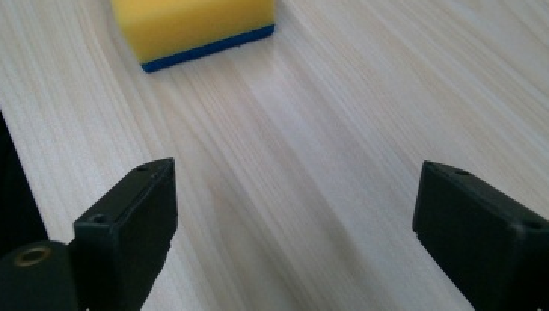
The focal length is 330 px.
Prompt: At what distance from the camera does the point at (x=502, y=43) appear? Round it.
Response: 7 inches

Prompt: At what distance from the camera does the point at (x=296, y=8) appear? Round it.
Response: 7 inches

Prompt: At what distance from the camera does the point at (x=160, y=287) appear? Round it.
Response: 5 inches

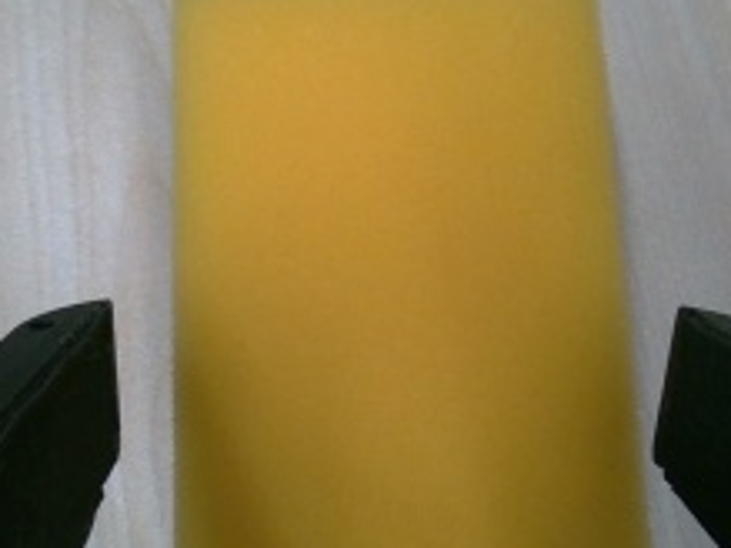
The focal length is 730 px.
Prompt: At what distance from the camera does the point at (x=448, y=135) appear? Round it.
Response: 4 inches

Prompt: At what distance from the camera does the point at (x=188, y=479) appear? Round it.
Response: 4 inches

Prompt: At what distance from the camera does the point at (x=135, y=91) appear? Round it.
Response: 6 inches

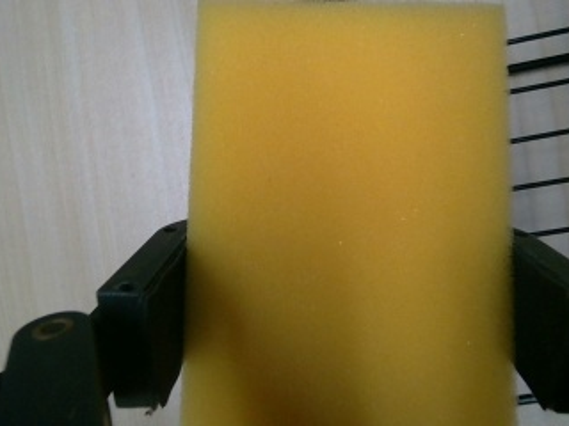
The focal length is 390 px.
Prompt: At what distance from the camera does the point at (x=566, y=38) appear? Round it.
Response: 6 inches

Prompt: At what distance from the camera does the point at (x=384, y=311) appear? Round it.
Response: 3 inches

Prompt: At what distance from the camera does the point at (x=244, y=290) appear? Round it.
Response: 3 inches

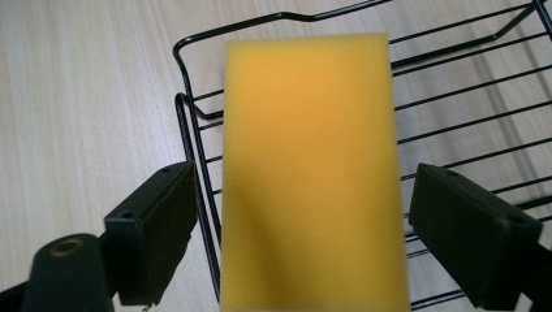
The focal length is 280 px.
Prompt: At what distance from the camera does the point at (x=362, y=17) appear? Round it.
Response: 7 inches

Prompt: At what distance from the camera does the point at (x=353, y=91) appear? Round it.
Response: 4 inches

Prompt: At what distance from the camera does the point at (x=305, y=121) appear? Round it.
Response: 4 inches

